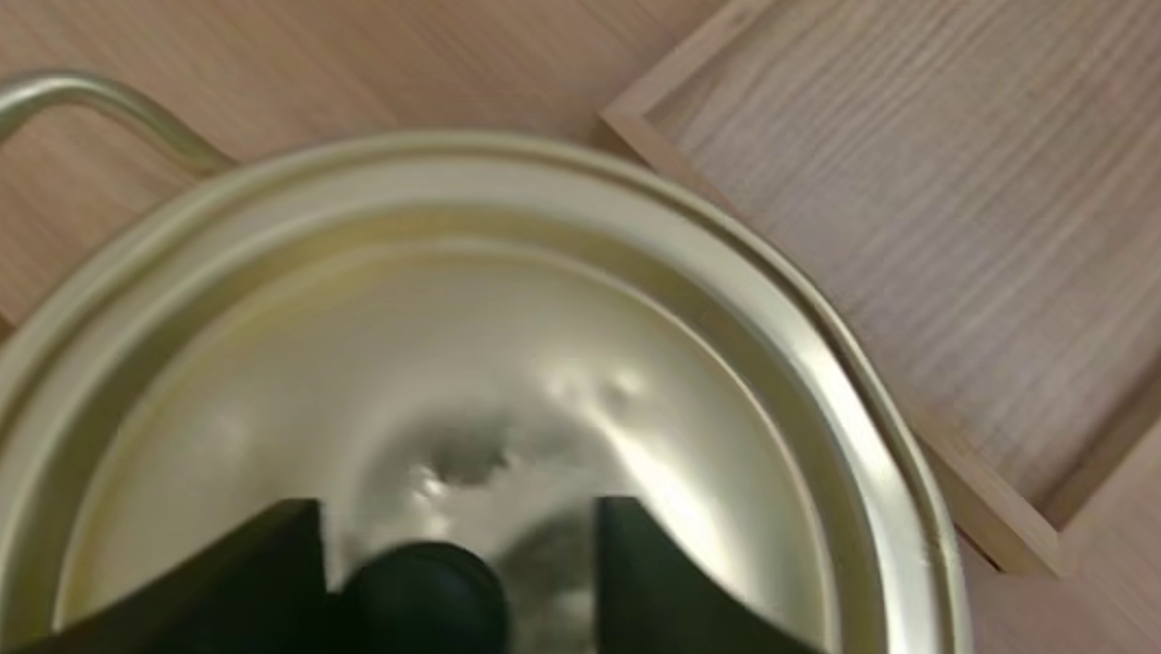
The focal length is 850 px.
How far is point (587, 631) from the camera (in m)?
0.137
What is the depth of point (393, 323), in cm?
15.7
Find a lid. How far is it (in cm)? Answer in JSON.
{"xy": [493, 325], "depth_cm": 15.7}
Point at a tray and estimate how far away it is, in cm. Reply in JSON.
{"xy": [974, 105], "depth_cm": 24.2}
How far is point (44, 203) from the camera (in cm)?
22.8
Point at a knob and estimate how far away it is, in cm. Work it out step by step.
Location: (419, 628)
Edge pixels: (332, 636), (508, 636)
Apparent size = 508 − 332 = 176 px
Actual size ≈ 2.5 cm
Depth = focal length × actual size / apparent size = 850 × 2.5 / 176 = 12.1 cm
